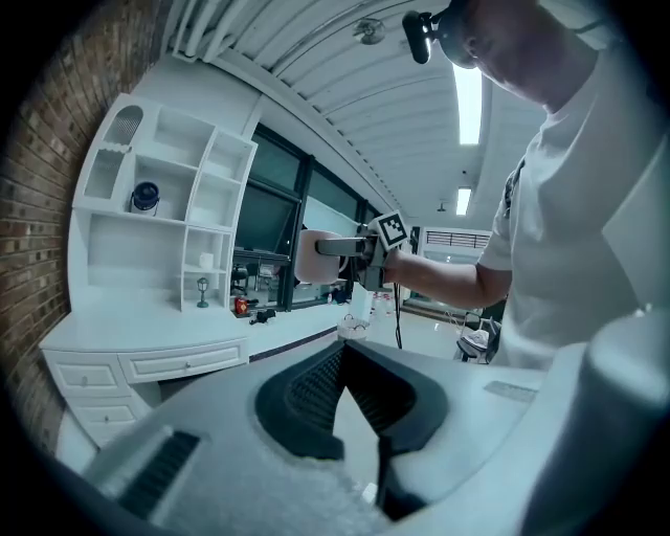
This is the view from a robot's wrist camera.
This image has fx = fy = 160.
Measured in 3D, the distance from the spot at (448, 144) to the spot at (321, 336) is 3.23 m.
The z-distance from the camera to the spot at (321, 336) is 2.20 m.
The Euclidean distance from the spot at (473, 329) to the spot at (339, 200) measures 3.09 m.
